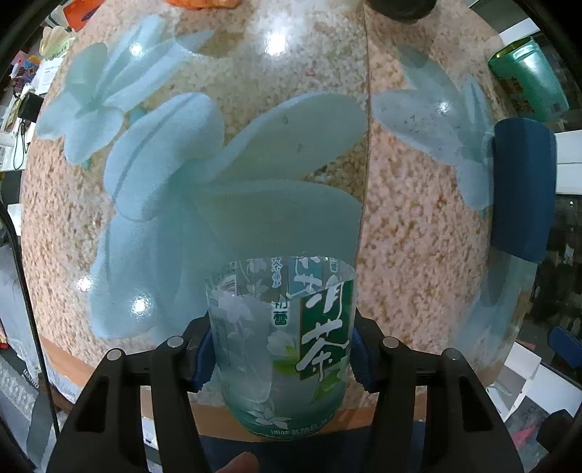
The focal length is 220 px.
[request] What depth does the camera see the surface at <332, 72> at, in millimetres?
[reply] 112
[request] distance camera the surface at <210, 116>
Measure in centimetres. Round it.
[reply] 11
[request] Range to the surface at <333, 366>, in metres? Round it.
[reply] 0.07
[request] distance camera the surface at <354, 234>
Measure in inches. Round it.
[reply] 5
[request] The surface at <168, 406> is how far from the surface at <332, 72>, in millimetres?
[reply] 182
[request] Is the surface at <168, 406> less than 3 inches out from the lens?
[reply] yes
